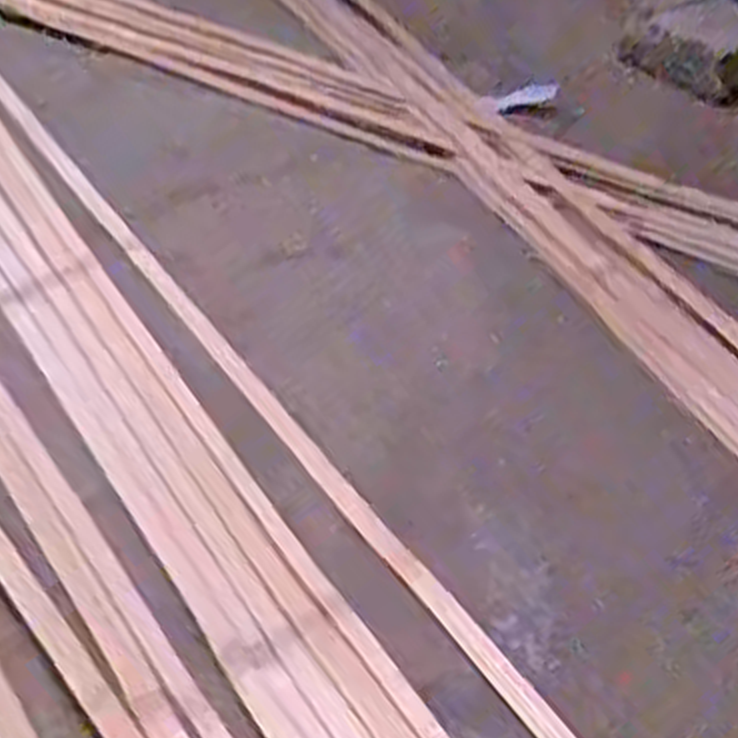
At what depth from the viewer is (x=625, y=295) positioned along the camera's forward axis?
3.382 feet

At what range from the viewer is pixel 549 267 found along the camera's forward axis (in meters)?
1.07

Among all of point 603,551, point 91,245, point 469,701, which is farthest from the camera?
point 91,245

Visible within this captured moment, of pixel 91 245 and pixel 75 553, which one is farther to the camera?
pixel 91 245

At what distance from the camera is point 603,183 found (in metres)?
1.12

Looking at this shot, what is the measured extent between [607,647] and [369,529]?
8.38 inches

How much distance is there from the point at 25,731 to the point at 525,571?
14.37 inches

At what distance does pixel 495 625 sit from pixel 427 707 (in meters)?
0.09

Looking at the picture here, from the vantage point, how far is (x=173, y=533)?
893mm

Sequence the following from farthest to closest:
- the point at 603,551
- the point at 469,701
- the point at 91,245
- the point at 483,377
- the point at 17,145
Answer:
the point at 17,145
the point at 91,245
the point at 483,377
the point at 603,551
the point at 469,701

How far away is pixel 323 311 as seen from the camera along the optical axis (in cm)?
109.3

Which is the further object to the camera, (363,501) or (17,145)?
(17,145)

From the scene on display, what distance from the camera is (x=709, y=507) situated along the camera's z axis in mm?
845

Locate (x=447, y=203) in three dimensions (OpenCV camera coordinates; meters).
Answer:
(0.080, -0.160, 1.149)

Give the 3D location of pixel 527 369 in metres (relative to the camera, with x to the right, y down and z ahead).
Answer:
(0.137, 0.000, 0.970)

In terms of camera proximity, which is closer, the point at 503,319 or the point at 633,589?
the point at 633,589

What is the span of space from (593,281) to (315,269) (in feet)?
0.88

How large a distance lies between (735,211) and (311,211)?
41.6 centimetres

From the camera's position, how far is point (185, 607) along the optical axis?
83.5 centimetres

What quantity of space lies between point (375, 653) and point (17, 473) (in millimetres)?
334

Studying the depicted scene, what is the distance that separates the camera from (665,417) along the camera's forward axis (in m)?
0.90

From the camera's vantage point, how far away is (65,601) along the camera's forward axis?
2.760 feet

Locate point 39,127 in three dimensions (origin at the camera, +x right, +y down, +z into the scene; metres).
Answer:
(-0.340, -0.246, 1.328)
